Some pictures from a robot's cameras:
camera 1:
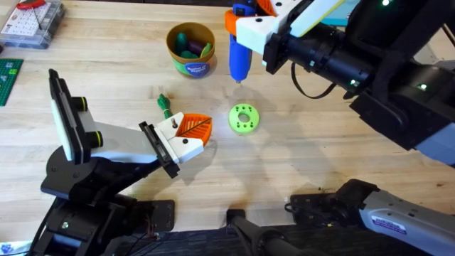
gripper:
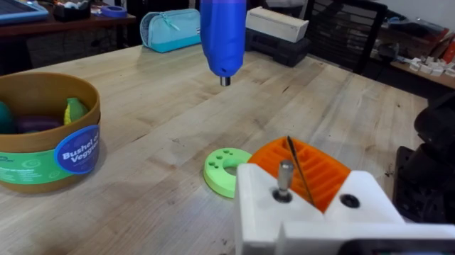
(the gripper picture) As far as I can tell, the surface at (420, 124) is 15.0 inches from the camera.
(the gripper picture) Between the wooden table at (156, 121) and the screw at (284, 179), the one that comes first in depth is the screw.
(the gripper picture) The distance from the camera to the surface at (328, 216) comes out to 4.0 inches.
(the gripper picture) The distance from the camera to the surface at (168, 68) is 24.1 inches.
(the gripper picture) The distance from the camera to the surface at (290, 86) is 25.5 inches.
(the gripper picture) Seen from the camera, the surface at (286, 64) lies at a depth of 29.8 inches.
